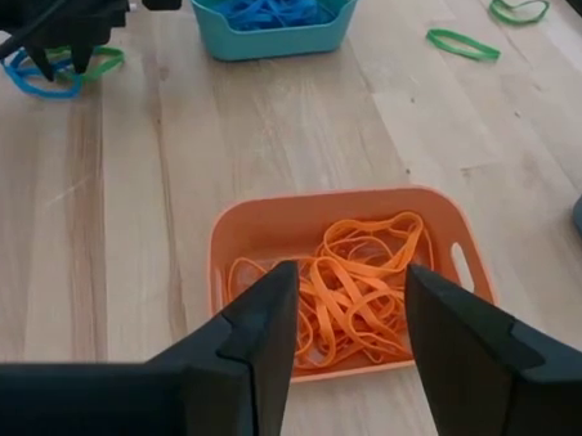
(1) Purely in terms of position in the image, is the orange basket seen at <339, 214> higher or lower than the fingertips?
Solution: Higher.
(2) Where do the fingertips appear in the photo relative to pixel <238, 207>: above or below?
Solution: Below.
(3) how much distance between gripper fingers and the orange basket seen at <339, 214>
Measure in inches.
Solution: 6.3 inches.
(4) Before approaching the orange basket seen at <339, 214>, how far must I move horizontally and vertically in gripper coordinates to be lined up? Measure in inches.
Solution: 0.2 inches to the right, 1.7 inches down.
